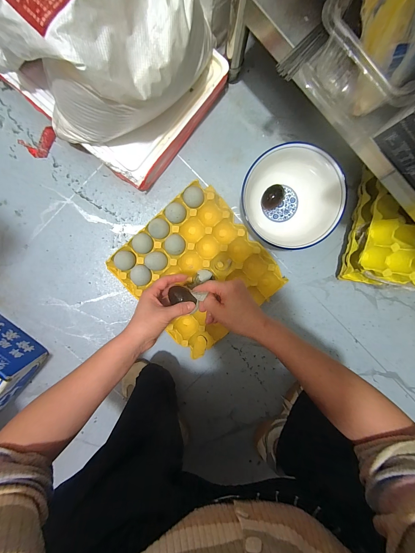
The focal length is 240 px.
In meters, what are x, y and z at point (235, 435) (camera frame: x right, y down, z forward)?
(0.068, 0.400, 0.606)

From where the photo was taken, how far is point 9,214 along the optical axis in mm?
523

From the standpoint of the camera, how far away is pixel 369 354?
600 mm

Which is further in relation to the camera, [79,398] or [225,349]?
[225,349]

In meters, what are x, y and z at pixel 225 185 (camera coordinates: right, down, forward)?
(0.039, -0.203, 0.546)

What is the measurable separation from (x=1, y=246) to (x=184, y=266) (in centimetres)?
41.3

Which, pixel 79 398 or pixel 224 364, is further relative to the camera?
pixel 224 364

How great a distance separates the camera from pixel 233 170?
0.544 m

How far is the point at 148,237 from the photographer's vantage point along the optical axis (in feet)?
1.681

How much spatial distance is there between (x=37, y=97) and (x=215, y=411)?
77.3 cm

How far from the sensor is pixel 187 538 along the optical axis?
0.212 metres

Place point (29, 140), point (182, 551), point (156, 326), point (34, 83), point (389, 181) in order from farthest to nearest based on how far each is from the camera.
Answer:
point (29, 140), point (34, 83), point (389, 181), point (156, 326), point (182, 551)

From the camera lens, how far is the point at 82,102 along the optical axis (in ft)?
1.203

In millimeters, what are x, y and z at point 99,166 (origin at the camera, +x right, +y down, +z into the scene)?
(-240, -242, 529)

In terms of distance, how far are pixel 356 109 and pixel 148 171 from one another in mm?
354

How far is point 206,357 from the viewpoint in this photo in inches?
23.09

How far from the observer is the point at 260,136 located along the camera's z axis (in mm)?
539

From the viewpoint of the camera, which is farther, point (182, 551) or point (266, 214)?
point (266, 214)

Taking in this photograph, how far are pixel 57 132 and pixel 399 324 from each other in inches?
33.61

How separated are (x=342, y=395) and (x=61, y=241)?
591 mm

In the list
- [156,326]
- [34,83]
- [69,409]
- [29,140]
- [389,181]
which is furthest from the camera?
[29,140]

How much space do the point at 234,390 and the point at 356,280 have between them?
38.4 centimetres

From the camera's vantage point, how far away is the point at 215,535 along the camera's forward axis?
0.218 m
